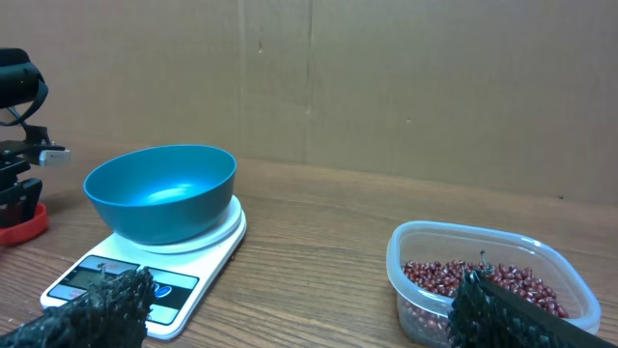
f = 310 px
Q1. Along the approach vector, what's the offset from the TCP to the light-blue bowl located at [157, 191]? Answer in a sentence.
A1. Depth-wise, along the approach, the light-blue bowl lies in front of the fingers by 31.0 cm.

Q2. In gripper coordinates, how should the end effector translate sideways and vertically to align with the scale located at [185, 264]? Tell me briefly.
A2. You'd move 13.2 cm left and 16.0 cm down.

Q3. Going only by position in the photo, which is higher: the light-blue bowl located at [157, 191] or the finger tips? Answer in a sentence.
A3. The light-blue bowl located at [157, 191] is higher in the photo.

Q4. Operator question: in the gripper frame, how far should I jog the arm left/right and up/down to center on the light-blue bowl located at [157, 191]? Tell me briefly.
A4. Shift 20.9 cm left and 13.3 cm down.

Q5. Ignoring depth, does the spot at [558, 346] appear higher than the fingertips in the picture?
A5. No.

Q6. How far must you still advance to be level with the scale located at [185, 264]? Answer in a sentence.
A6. The gripper's remaining advance to be level with the scale is 19.5 cm.

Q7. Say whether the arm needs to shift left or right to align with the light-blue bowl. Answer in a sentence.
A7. To bring the tool in line with the light-blue bowl, nudge it left.

